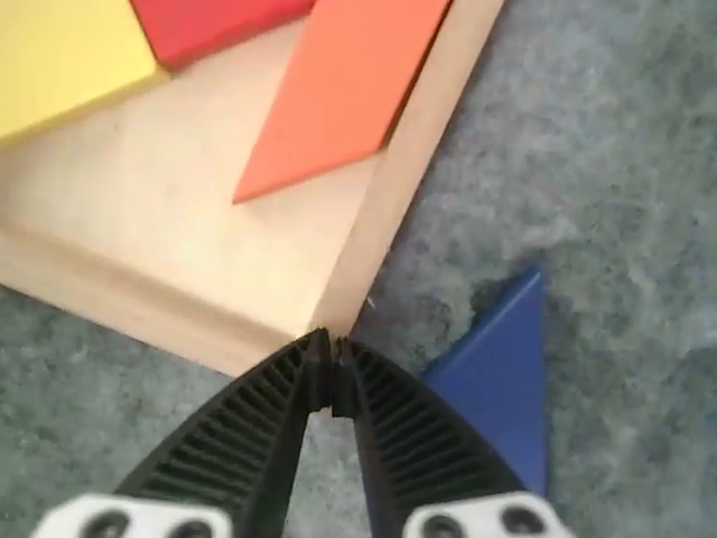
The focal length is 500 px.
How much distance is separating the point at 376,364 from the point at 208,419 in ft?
0.123

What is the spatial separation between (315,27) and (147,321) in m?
0.078

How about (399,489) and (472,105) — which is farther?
(472,105)

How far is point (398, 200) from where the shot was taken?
0.118 meters

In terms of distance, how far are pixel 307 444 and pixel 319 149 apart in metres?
0.077

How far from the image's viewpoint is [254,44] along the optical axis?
0.373 ft

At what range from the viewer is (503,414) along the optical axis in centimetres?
12.3

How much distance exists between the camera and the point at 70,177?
0.395 feet

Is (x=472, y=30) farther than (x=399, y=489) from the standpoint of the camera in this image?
Yes

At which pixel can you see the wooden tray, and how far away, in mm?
(413,135), 114 mm

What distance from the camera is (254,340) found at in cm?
12.5

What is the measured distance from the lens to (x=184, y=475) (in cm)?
8.4

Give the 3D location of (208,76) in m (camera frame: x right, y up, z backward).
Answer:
(-0.037, 0.044, -0.116)

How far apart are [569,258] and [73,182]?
0.121 meters

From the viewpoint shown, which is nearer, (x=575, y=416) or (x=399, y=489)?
(x=399, y=489)

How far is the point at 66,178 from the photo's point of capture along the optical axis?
121 mm

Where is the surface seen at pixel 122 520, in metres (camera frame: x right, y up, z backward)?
(-0.035, -0.035, -0.071)

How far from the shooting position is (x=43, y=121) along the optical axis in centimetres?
11.2
